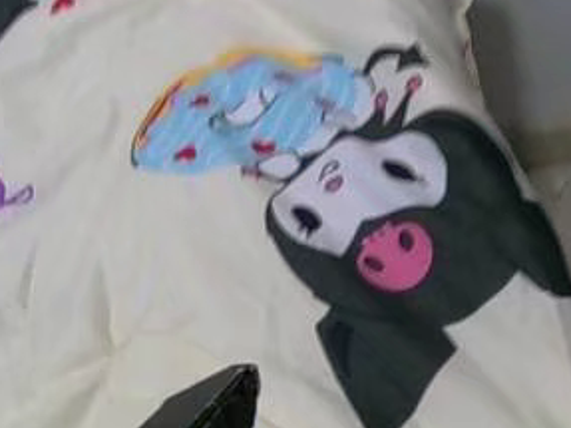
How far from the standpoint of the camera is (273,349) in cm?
36.8

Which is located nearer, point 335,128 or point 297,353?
point 297,353

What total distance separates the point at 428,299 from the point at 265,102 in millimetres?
189

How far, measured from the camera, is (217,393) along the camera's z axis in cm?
10.2

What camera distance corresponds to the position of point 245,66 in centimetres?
53.6

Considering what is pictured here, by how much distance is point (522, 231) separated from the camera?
36.7cm

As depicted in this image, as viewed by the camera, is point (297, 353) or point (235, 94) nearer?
point (297, 353)

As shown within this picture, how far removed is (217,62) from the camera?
54.7 cm

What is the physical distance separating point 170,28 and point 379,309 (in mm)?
312

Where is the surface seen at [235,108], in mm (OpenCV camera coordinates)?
(-29, -64, 505)

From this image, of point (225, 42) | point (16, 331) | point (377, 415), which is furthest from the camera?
point (225, 42)

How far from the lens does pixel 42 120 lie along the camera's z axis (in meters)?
0.562

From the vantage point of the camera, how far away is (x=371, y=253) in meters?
0.393

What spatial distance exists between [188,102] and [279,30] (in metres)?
0.083

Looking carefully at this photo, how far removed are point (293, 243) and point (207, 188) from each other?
0.240 ft

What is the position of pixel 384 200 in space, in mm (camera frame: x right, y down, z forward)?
(51, -8, 414)

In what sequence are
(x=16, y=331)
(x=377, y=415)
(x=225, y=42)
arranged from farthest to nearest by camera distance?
1. (x=225, y=42)
2. (x=16, y=331)
3. (x=377, y=415)

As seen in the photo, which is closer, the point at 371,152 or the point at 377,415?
the point at 377,415

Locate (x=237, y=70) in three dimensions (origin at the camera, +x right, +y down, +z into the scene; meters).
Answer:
(-0.029, -0.091, 0.535)

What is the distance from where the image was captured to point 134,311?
1.347 feet

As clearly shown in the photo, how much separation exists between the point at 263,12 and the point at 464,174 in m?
0.234

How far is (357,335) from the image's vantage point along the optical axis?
1.189ft
